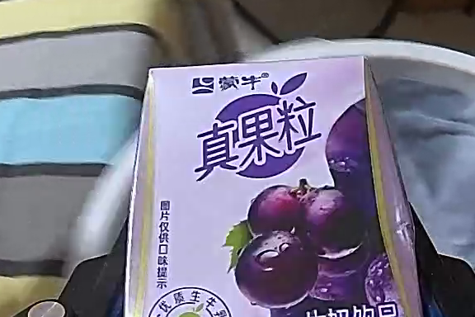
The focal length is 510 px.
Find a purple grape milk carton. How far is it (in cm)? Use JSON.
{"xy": [271, 241], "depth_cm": 8.4}
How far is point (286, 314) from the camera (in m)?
0.076
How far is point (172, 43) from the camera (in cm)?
31.1
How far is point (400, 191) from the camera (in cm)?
9.0
